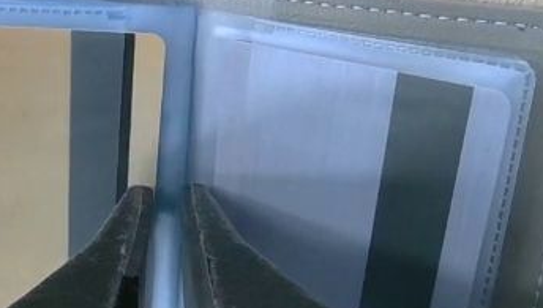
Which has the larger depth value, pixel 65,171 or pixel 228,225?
I think pixel 65,171.

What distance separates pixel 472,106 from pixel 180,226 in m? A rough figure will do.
It's about 0.07m.

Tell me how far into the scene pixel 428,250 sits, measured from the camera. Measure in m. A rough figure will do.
Estimated at 0.13m.

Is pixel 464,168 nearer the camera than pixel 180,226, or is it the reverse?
The nearer one is pixel 464,168.

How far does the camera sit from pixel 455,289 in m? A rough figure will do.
Approximately 0.13m.

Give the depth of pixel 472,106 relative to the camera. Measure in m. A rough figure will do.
0.13m from the camera.

